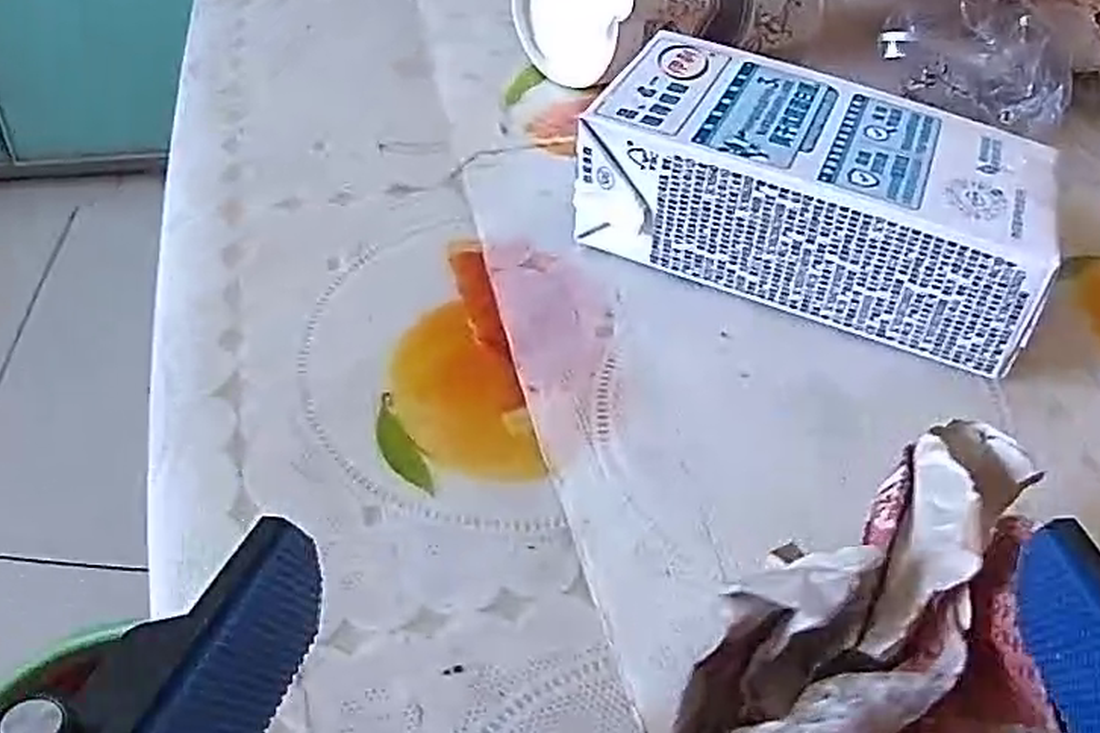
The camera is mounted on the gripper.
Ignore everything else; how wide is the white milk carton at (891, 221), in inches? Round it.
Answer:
2 in.
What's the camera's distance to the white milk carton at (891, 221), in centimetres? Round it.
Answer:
19 cm.
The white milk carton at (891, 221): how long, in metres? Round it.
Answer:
0.11 m.
